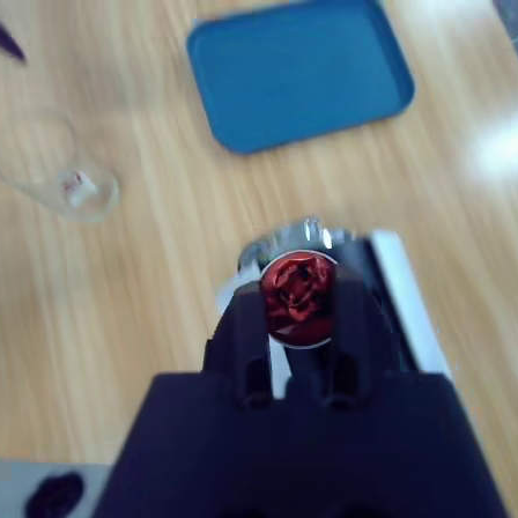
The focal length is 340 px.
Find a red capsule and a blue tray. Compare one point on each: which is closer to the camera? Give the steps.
Red capsule: at (300, 290), depth ≈ 11.4 cm
Blue tray: at (301, 69), depth ≈ 40.4 cm
Depths: 11.4 < 40.4
Closer to the camera: red capsule
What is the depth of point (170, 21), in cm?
40.3
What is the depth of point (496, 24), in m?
0.43
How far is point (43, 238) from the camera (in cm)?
35.5
